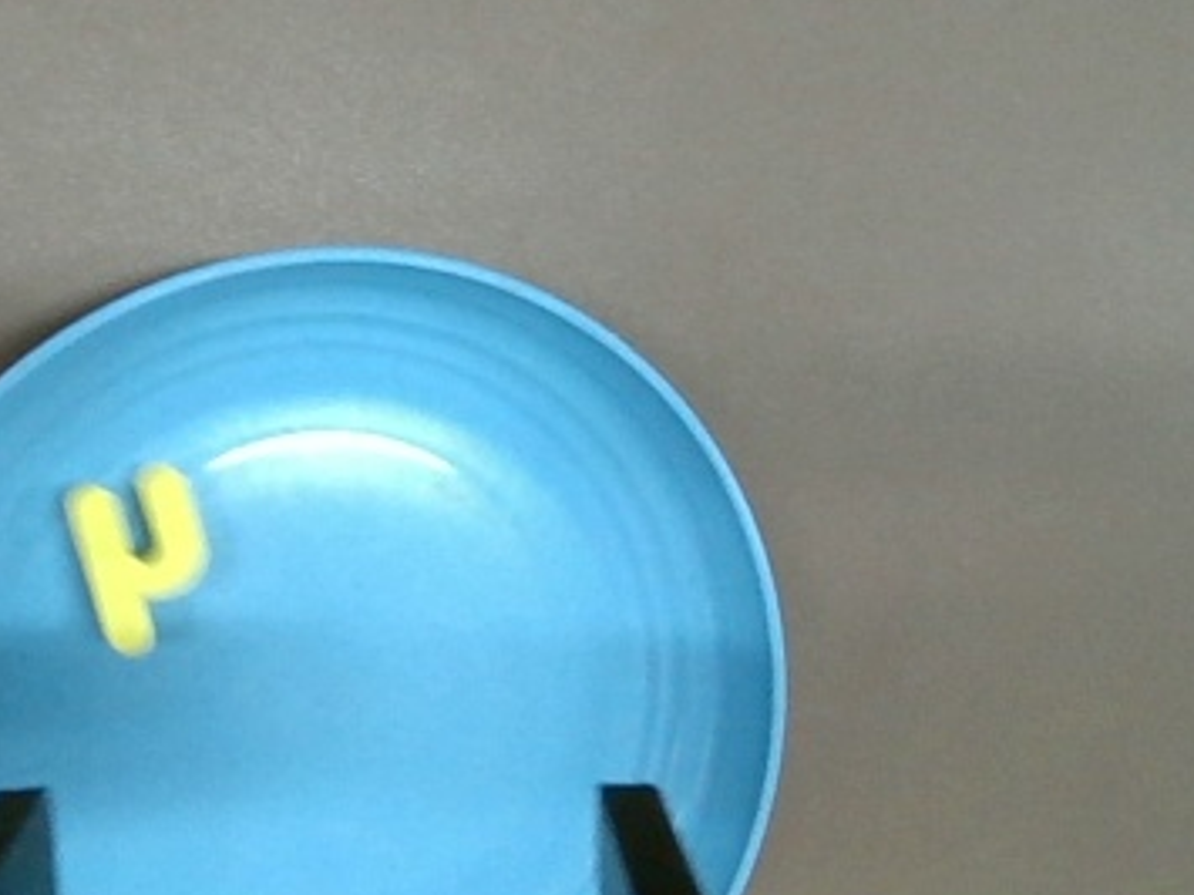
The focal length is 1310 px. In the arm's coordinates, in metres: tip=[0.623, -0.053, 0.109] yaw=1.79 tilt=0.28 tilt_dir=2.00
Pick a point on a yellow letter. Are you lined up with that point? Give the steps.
Yellow letter: at (139, 563)
Going straight down, the gripper lands at: (211, 616)
Gap right in the picture ≈ -0.014 m
Gap up in the picture ≈ 0.013 m
Picture right, in the arm's axes = (cos(yaw), sin(yaw)) = (cos(1.79), sin(1.79)) = (-0.217, 0.976)
Picture up, in the arm's axes = (-sin(yaw), cos(yaw)) = (-0.976, -0.217)
Move = gap right × picture right + gap up × picture up = -0.014 × (-0.217, 0.976) + 0.013 × (-0.976, -0.217) = (-0.010, -0.016) m
Target = tip + move = (0.623, -0.053) + (-0.010, -0.016) = (0.613, -0.069) m
Length of the move = √((-0.010)² + (-0.016)²) = 0.019 m
Lined up (within 0.02 m)? 0.019 < 0.02, so yes
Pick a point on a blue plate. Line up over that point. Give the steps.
Blue plate: at (438, 657)
Going straight down, the gripper lands at: (211, 616)
Gap right in the picture ≈ 0.050 m
Gap up in the picture ≈ -0.013 m
Picture right, in the arm's axes = (cos(yaw), sin(yaw)) = (cos(1.79), sin(1.79)) = (-0.217, 0.976)
Picture up, in the arm's axes = (-sin(yaw), cos(yaw)) = (-0.976, -0.217)
Move = gap right × picture right + gap up × picture up = 0.050 × (-0.217, 0.976) + (-0.013) × (-0.976, -0.217) = (0.002, 0.052) m
Target = tip + move = (0.623, -0.053) + (0.002, 0.052) = (0.625, -0.001) m
Length of the move = √(0.002² + 0.052²) = 0.052 m
Already lined up (within 0.02 m)? 0.052 ≥ 0.02, so no
